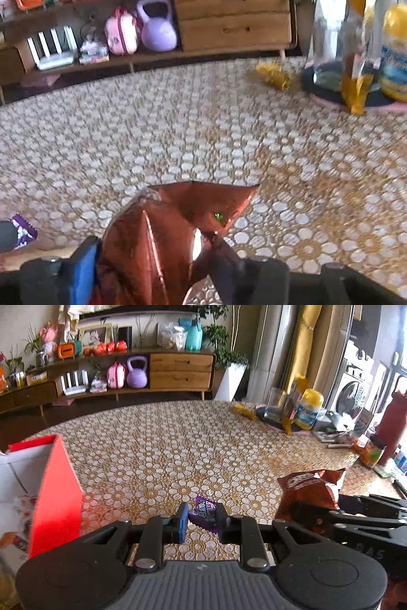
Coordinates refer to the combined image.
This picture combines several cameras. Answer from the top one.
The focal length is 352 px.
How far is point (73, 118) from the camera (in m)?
0.459
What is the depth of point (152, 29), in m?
1.495
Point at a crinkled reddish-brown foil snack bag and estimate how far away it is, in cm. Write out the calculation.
Position in the image: (163, 250)
Edge pixels: (110, 222), (203, 278)
Apparent size = √((203 − 110)² + (278 − 222)²) = 109 px
Physical size ≈ 4.0 cm
Distance = focal length × physical size / apparent size = 352 × 4.0 / 109 = 12.9 cm
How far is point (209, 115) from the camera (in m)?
0.394
